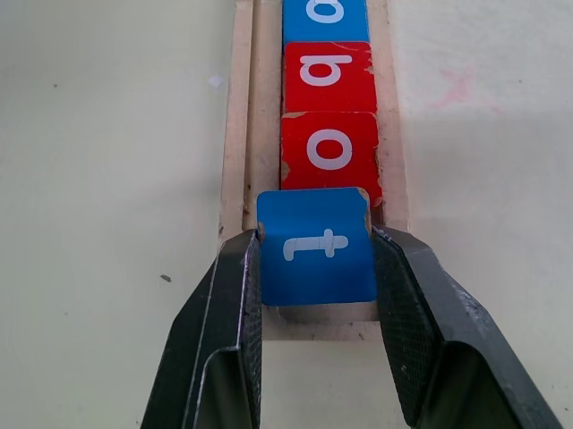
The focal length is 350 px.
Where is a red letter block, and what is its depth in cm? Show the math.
Pixel: (329, 147)
Edges: (281, 159), (376, 159)
Apparent span = 376 − 281 = 95 px
True span ≈ 3.1 cm
Depth = focal length × true span / apparent span = 350 × 3.1 / 95 = 11.4 cm
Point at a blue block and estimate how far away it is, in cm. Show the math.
Pixel: (317, 259)
Edges: (313, 190), (319, 303)
Apparent span = √((319 − 313)² + (303 − 190)²) = 113 px
True span ≈ 3.1 cm
Depth = focal length × true span / apparent span = 350 × 3.1 / 113 = 9.6 cm
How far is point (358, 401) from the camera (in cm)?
9.2
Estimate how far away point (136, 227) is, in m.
0.114
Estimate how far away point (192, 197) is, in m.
0.117
